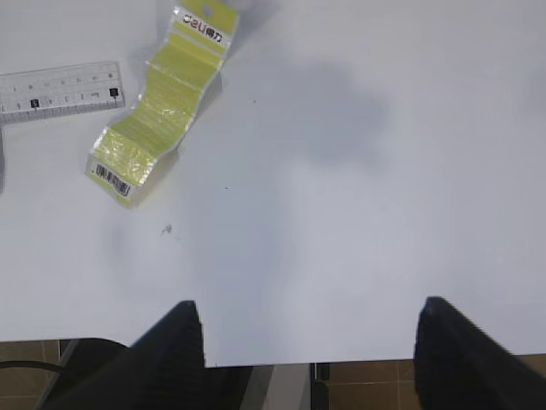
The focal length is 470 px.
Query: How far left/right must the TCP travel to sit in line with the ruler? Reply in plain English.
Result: Relative to the jaws, the side-to-side position of the ruler is 15.8 cm to the left.
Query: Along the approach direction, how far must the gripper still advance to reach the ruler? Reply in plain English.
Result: Ignoring sideways offset, the ruler is ahead of the fingertips along the gripper's pointing direction by 22.0 cm.
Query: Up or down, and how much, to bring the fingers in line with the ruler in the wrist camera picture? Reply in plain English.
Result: The TCP, moving up or down in the tool frame to center on the ruler, needs to go 1.7 cm up.
